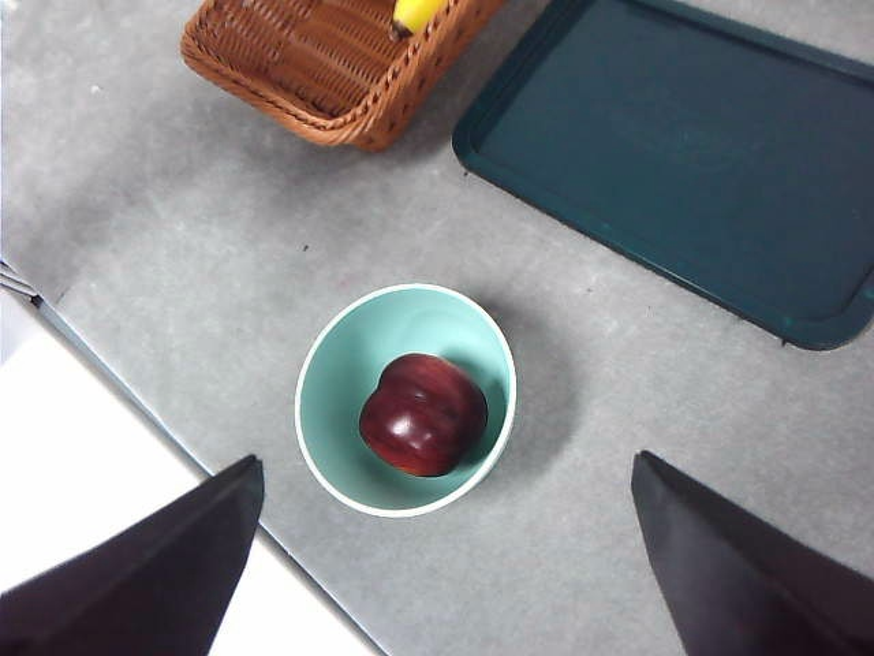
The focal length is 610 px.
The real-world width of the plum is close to 5.8 cm.
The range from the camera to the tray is 36.5 cm.
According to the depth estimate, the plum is 30.4 cm from the camera.
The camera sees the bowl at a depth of 34.4 cm.
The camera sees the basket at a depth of 46.7 cm.
